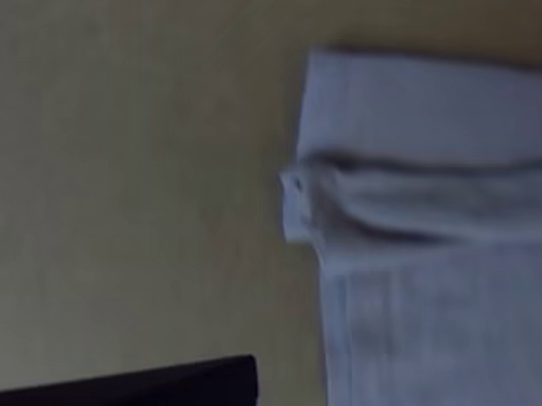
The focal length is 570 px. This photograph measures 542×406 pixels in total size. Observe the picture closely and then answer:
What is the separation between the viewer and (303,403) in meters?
0.230

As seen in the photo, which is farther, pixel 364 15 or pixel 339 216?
pixel 364 15

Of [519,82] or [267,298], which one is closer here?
[267,298]

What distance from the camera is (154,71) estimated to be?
279 millimetres

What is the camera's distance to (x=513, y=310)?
0.771 feet

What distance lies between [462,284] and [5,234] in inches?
8.64

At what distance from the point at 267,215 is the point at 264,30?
0.098 metres

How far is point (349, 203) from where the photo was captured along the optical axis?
245 millimetres

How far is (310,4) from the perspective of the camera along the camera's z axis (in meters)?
0.287

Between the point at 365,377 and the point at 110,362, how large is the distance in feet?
0.372

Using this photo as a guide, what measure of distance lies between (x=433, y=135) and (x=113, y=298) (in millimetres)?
165

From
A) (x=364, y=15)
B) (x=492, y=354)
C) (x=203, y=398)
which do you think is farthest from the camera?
(x=364, y=15)

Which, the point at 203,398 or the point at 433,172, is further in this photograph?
the point at 433,172

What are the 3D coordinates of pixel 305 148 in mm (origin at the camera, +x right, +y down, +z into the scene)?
(15, -25, 258)

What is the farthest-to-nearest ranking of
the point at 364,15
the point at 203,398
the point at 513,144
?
the point at 364,15 → the point at 513,144 → the point at 203,398

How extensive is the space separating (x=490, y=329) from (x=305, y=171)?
10.9 centimetres

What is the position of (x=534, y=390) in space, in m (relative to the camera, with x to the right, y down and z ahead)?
(0.115, 0.085, 0.224)

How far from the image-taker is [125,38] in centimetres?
28.7

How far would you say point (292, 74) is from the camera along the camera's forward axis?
0.903 feet

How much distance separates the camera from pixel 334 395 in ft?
0.757

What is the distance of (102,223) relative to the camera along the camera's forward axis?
258 millimetres

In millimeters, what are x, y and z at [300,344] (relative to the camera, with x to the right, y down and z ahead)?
(11, 60, 238)

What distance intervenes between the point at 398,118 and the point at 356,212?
2.00 inches
